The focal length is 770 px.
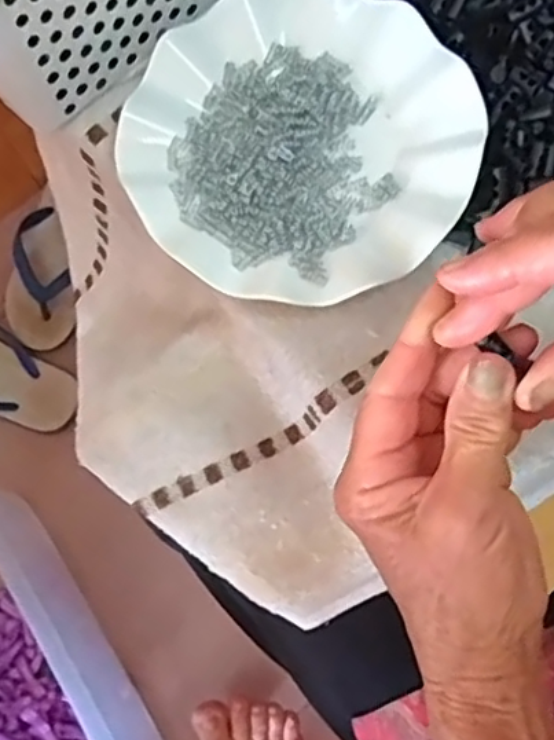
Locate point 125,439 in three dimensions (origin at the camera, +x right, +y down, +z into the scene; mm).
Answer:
(-89, 41, 454)

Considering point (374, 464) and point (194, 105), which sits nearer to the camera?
point (374, 464)

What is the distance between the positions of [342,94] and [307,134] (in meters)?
0.033

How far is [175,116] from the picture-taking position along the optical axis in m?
0.422

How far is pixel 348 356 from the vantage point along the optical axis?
1.294 feet

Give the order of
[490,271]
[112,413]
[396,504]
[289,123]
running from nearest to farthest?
[490,271] → [396,504] → [289,123] → [112,413]

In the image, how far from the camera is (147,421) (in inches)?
17.74

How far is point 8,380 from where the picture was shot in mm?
906

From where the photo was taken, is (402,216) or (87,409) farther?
(87,409)

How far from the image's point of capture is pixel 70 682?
23.91 inches

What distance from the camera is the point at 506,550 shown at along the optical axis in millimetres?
270

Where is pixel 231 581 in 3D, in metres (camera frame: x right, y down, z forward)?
(-0.025, 0.117, 0.424)

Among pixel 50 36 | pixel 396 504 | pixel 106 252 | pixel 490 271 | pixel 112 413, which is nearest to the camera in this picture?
pixel 490 271

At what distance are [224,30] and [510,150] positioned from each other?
6.81 inches

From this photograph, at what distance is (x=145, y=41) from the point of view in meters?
0.433

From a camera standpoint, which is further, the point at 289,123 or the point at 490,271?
the point at 289,123

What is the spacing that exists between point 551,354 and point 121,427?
0.888ft

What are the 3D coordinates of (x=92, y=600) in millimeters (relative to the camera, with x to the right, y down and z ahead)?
(-203, 255, 854)

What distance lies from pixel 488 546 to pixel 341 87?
10.75 inches

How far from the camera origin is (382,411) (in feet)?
0.958

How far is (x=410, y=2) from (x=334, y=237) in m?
0.137

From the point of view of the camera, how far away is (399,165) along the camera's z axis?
1.343ft

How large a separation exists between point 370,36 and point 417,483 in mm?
266
